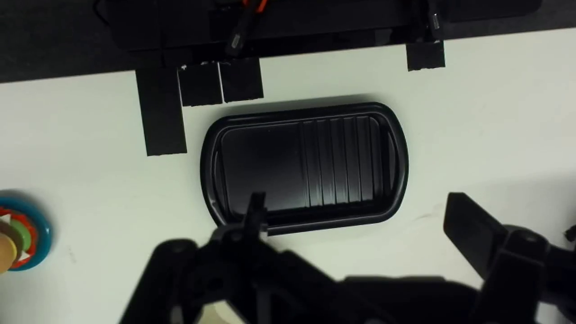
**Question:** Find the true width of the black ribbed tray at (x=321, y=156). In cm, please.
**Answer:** Probably around 15.7 cm.

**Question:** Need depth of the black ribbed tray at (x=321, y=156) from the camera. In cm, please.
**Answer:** Approximately 43.5 cm.

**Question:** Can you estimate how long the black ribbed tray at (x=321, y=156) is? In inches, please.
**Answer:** around 10.6 in

